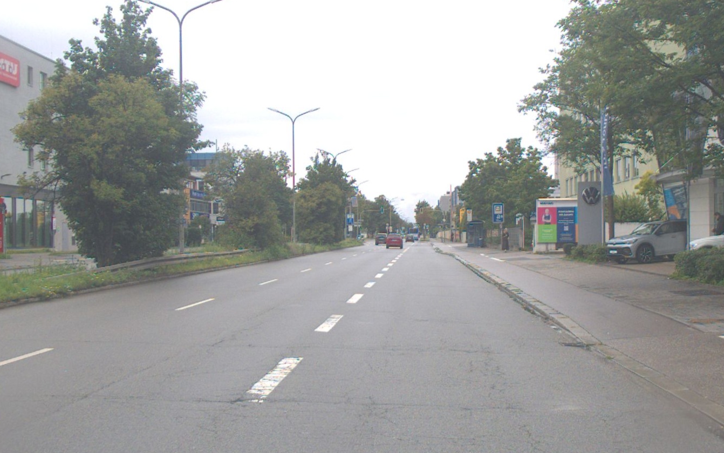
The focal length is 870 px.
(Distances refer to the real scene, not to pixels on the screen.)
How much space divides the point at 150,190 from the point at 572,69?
20.1m

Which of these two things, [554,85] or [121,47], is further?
[554,85]

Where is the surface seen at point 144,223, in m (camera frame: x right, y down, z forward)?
(-6.79, -0.08, 27.46)

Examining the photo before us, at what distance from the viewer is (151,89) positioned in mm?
24615

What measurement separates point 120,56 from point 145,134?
252 cm

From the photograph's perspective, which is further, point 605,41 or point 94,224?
point 94,224

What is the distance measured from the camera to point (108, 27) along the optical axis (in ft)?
90.4

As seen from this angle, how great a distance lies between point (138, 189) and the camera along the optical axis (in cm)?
2692

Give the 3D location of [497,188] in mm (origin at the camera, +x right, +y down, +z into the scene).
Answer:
(10575, -2847, 67890)

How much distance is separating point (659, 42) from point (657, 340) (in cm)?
1199

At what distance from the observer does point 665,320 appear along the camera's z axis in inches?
593

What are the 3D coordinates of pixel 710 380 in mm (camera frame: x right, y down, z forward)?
(3793, 1598, 9353)

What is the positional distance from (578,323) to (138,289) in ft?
42.3

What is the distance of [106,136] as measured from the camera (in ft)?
79.0

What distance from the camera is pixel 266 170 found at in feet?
152

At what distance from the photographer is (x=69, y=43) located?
88.7 feet

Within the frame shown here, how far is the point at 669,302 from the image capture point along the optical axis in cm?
1830

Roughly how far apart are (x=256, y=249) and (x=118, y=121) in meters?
23.3

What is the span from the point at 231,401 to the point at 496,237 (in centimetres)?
6883

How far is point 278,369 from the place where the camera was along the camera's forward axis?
995 cm

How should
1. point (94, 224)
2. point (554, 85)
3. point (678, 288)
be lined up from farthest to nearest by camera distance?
point (554, 85)
point (94, 224)
point (678, 288)

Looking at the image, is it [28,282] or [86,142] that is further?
[86,142]

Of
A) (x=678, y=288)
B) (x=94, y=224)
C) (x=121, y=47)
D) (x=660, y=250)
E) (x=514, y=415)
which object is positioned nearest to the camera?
(x=514, y=415)
